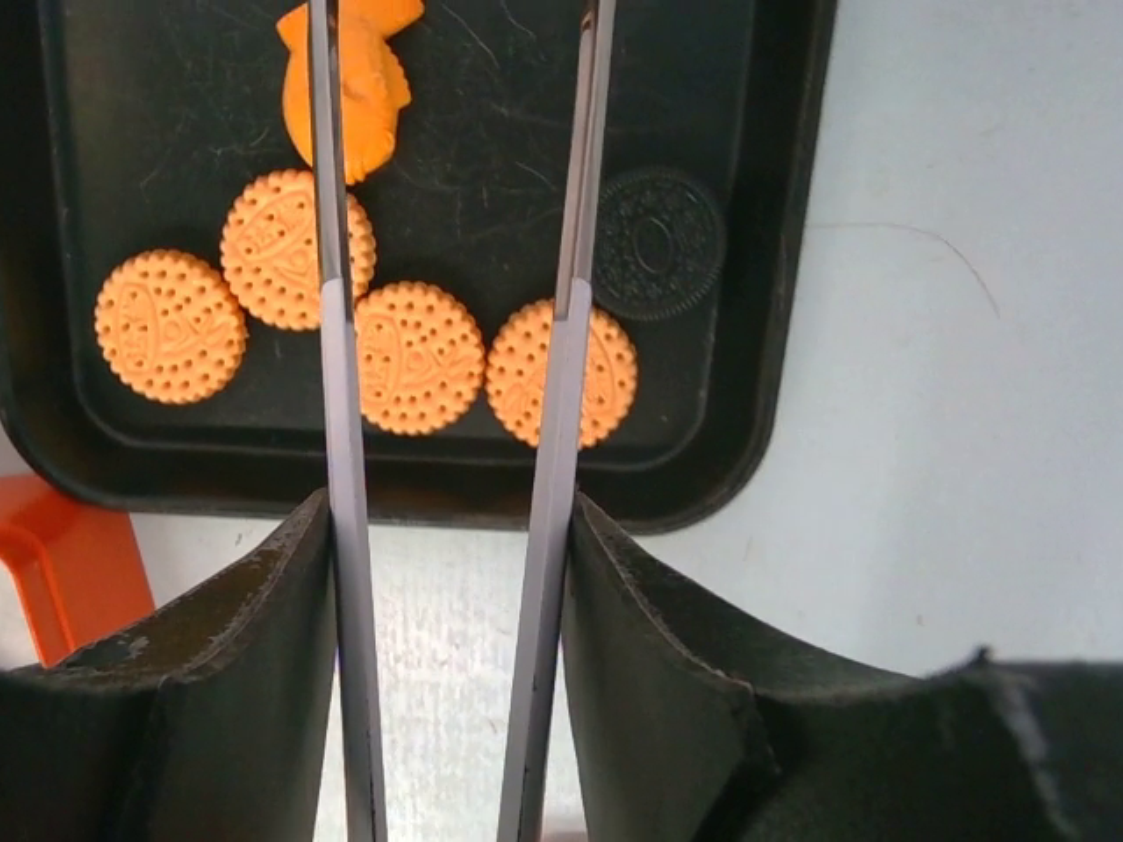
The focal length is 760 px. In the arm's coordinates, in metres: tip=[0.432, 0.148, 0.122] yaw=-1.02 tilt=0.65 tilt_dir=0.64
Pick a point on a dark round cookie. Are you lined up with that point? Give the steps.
Dark round cookie: pixel (662, 227)
Spot straight below the gripper: (471, 402)
Error right in the picture ≈ 0.056 m
Error up in the picture ≈ 0.055 m
Picture right, in the arm's axes = (cos(yaw), sin(yaw)) = (cos(-1.02), sin(-1.02)) = (0.523, -0.852)
Picture up, in the arm's axes = (-sin(yaw), cos(yaw)) = (0.852, 0.523)
Move = error right × picture right + error up × picture up = 0.056 × (0.523, -0.852) + 0.055 × (0.852, 0.523) = (0.076, -0.019) m
Goal = tip + move = (0.432, 0.148) + (0.076, -0.019) = (0.508, 0.129) m
Distance to move = √(0.076² + (-0.019)²) = 0.078 m
Lined up (within 0.02 m)? 0.078 ≥ 0.02, so no
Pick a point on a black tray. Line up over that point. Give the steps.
Black tray: pixel (120, 95)
Spot straight below the gripper: (471, 402)
Error right in the picture ≈ -0.109 m
Error up in the picture ≈ 0.093 m
Picture right, in the arm's axes = (cos(yaw), sin(yaw)) = (cos(-1.02), sin(-1.02)) = (0.523, -0.852)
Picture up, in the arm's axes = (-sin(yaw), cos(yaw)) = (0.852, 0.523)
Move = error right × picture right + error up × picture up = -0.109 × (0.523, -0.852) + 0.093 × (0.852, 0.523) = (0.022, 0.142) m
Goal = tip + move = (0.432, 0.148) + (0.022, 0.142) = (0.454, 0.290) m
Distance to move = √(0.022² + 0.142²) = 0.144 m
Lined up before the move (within 0.02 m)? 0.144 ≥ 0.02, so no
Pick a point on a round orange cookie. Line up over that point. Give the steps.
Round orange cookie: pixel (171, 323)
Spot straight below the gripper: (471, 402)
Error right in the picture ≈ -0.094 m
Error up in the picture ≈ 0.024 m
Picture right, in the arm's axes = (cos(yaw), sin(yaw)) = (cos(-1.02), sin(-1.02)) = (0.523, -0.852)
Picture up, in the arm's axes = (-sin(yaw), cos(yaw)) = (0.852, 0.523)
Move = error right × picture right + error up × picture up = -0.094 × (0.523, -0.852) + 0.024 × (0.852, 0.523) = (-0.029, 0.093) m
Goal = tip + move = (0.432, 0.148) + (-0.029, 0.093) = (0.403, 0.241) m
Distance to move = √((-0.029)² + 0.093²) = 0.097 m
Lined up before the move (within 0.02 m)? 0.097 ≥ 0.02, so no
